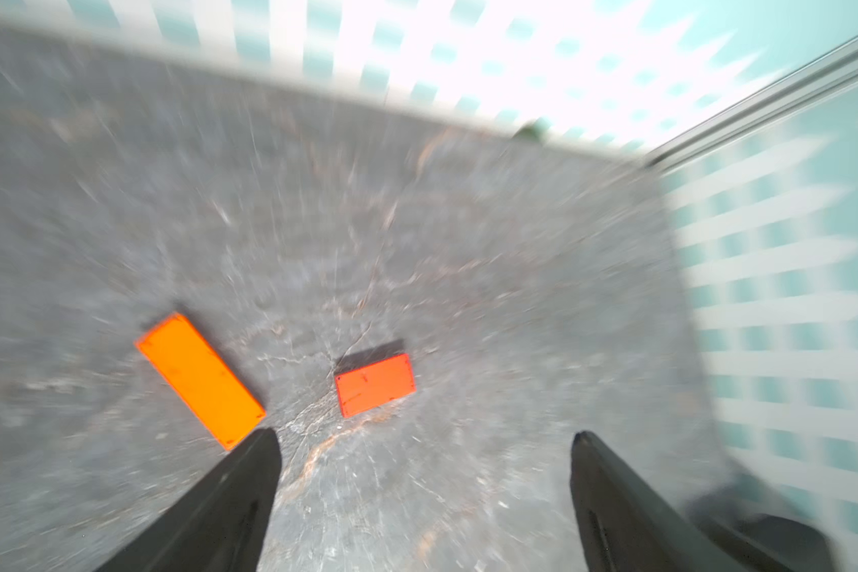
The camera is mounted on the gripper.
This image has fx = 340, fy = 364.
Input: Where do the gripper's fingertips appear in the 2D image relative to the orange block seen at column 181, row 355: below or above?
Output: In the 2D image, the gripper's fingertips are below the orange block seen at column 181, row 355.
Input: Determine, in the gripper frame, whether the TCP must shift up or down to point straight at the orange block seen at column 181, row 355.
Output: You'd move down.
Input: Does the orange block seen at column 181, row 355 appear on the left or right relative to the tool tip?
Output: Left, that's it.
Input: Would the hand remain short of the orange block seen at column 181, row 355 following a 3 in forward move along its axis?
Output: Yes.
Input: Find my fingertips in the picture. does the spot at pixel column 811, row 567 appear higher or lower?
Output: In the picture, the spot at pixel column 811, row 567 appears lower than the fingertips.
